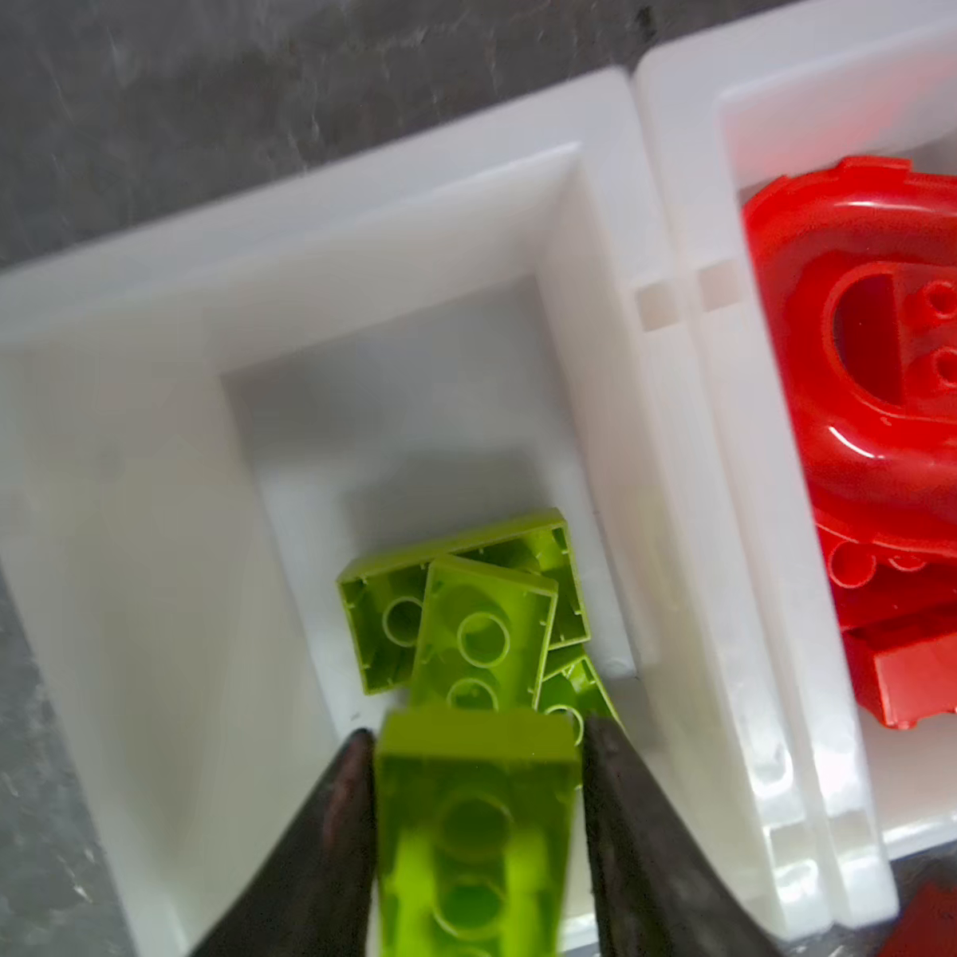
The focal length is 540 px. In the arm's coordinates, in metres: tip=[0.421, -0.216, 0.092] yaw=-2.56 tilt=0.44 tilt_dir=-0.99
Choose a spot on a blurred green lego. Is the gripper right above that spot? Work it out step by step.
Blurred green lego: pixel (476, 829)
Where the gripper would land: (482, 762)
Offset right in the image ≈ -0.001 m
Offset up in the image ≈ -0.002 m
Image right, in the arm's axes = (cos(yaw), sin(yaw)) = (cos(-2.56), sin(-2.56)) = (-0.836, -0.549)
Image up, in the arm's axes = (-sin(yaw), cos(yaw)) = (0.549, -0.836)
Move = offset right × image right + offset up × image up = -0.001 × (-0.836, -0.549) + (-0.002) × (0.549, -0.836) = (0.000, 0.002) m
Goal = tip + move = (0.421, -0.216) + (0.000, 0.002) = (0.421, -0.214) m
Length of the move = √(0.000² + 0.002²) = 0.002 m
Lined up (within 0.02 m)? 0.002 < 0.02, so yes
